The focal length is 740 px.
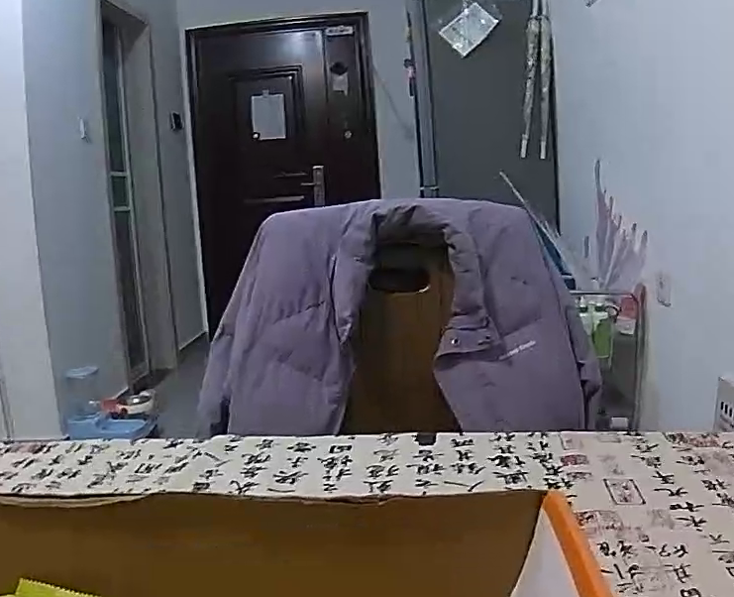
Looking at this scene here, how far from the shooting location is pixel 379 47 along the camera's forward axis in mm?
4568

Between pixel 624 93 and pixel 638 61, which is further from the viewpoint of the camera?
pixel 624 93

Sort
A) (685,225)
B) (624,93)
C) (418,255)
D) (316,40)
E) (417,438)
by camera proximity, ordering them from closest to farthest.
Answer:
(417,438) < (418,255) < (685,225) < (624,93) < (316,40)

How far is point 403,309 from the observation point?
112.8 centimetres

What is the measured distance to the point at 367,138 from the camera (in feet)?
15.315

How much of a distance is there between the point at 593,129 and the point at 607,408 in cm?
95.4

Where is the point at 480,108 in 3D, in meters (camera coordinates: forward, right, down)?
(2.924, 0.468, -0.782)

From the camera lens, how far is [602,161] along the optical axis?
7.467 ft

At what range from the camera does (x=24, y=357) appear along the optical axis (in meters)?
2.602

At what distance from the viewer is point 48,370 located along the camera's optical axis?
8.573 feet

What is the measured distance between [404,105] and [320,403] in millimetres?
3818

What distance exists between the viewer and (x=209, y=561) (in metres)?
0.310

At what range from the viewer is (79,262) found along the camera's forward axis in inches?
117.07

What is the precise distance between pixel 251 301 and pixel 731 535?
34.19 inches

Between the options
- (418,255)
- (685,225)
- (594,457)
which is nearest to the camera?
(594,457)

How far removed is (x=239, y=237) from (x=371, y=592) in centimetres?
453.6

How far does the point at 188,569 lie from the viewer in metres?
0.311

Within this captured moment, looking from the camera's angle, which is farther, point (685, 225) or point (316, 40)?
point (316, 40)

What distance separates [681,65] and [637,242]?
57.4 centimetres

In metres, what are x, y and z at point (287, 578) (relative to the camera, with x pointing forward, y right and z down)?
(0.309, -0.034, 0.123)

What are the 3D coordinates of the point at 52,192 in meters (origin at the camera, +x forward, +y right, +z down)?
(2.736, -1.221, -0.460)

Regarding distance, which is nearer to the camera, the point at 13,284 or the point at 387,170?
the point at 13,284

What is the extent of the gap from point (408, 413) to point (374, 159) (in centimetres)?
371.6
